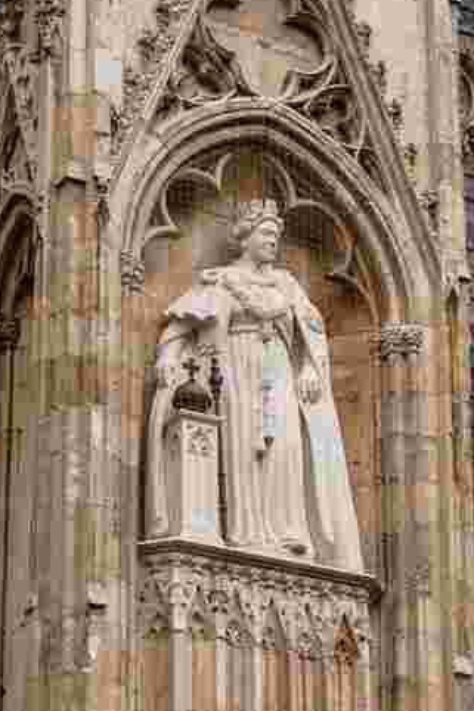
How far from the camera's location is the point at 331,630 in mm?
18747

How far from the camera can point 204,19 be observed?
19.8m

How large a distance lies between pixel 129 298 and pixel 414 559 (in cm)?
235

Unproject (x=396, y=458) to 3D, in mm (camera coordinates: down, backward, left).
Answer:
(631, -19446, -980)

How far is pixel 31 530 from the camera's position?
18.5 metres

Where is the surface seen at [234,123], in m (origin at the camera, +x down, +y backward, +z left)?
(-1.45, -19.67, 0.02)

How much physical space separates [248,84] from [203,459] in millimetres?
2638

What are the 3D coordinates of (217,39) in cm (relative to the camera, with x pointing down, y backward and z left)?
(-199, -1984, 12)

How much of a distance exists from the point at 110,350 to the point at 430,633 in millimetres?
2586

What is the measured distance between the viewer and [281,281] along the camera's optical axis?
19.6 meters

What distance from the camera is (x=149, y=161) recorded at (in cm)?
1916

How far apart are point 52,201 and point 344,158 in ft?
7.10

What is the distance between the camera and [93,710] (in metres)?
17.6

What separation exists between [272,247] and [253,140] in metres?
0.73

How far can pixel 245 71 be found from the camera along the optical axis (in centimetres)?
1989

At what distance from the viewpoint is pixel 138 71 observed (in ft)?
63.3

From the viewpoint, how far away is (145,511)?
18.4 metres

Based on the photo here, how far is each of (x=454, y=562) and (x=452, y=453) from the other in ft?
2.35
